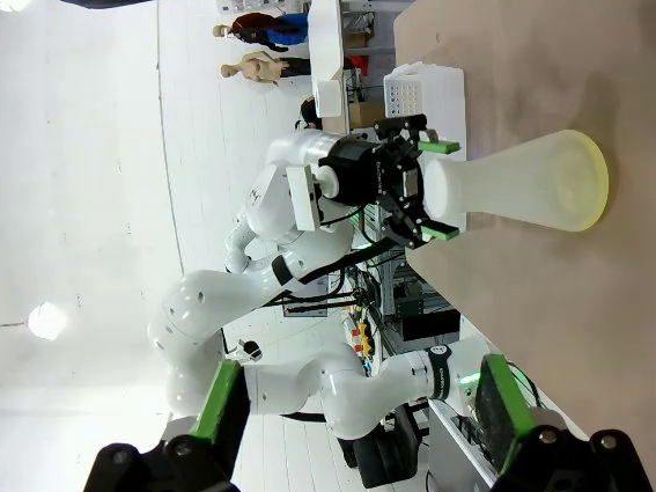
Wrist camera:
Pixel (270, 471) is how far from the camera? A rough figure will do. About 292 centimeters.
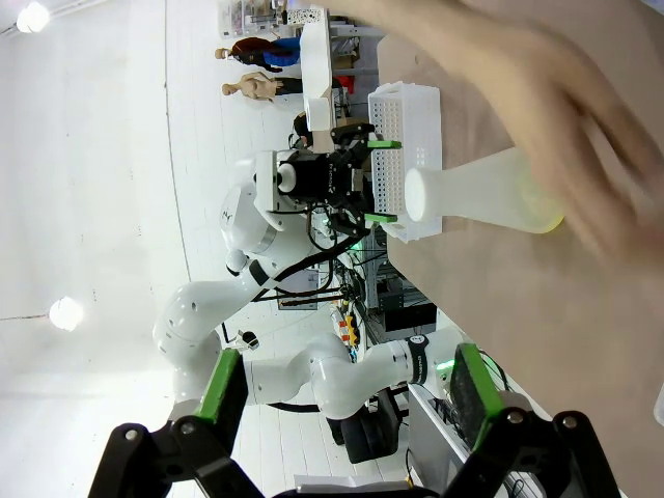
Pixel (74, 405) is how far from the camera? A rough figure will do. About 324 centimeters.
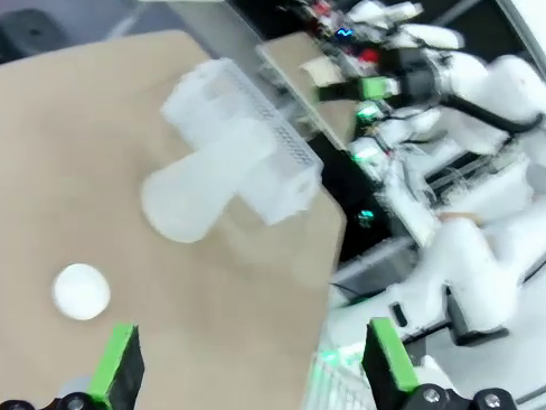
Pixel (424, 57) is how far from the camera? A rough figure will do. About 52 centimeters.
